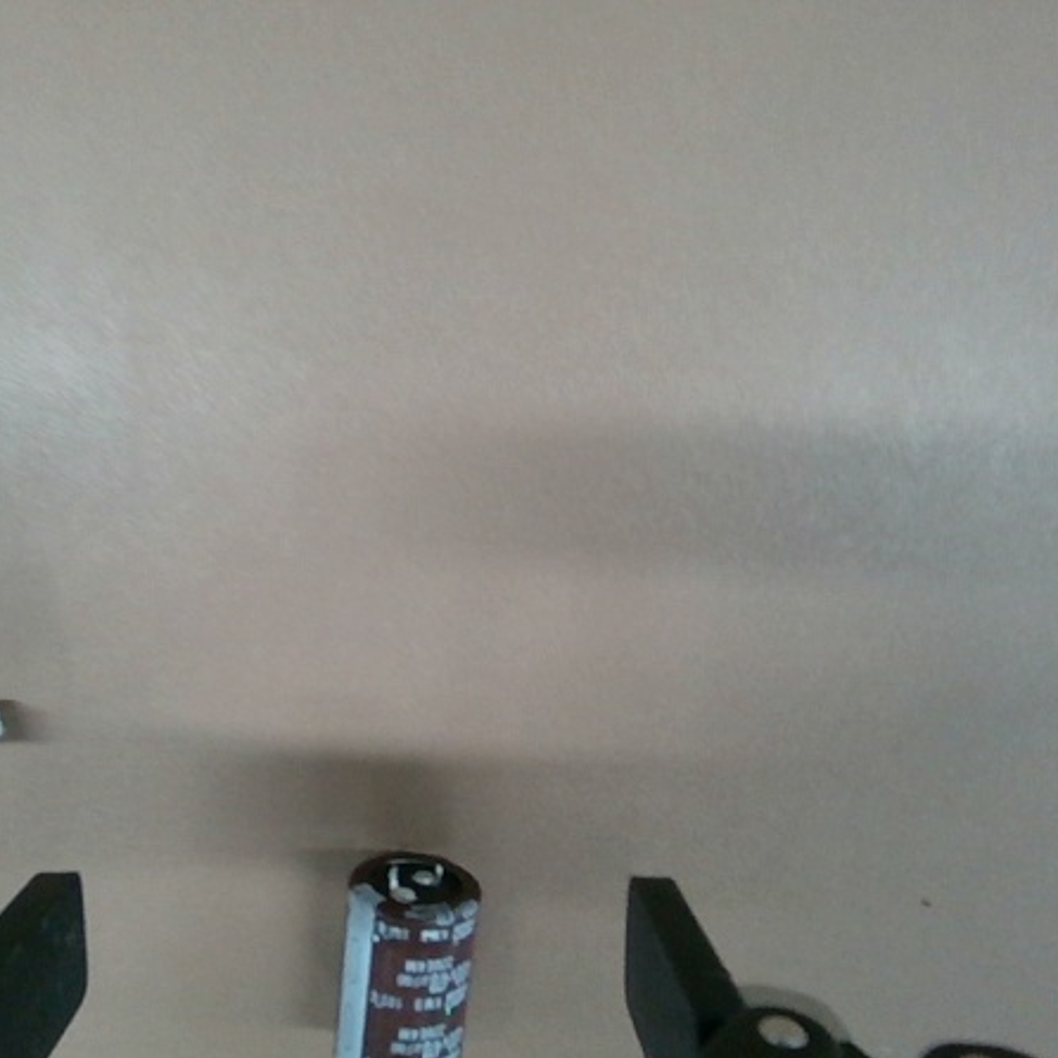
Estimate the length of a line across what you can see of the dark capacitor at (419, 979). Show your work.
Real size ≈ 2.9 cm
Edge pixels: (340, 973), (470, 984)
Size in pixels = √((470 - 340)² + (984 - 973)²) = 130 px
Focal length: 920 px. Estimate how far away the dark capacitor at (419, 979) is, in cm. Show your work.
Distance = focal length · real size / size in pixels = 920 · 2.9 / 130 = 20.5 cm
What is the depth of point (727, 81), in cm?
19.4
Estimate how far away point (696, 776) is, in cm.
21.9
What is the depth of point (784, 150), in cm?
19.6
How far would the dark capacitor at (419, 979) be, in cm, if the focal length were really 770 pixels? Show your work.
Distance = focal length · real size / size in pixels = 770 · 2.9 / 130 = 17.2 cm
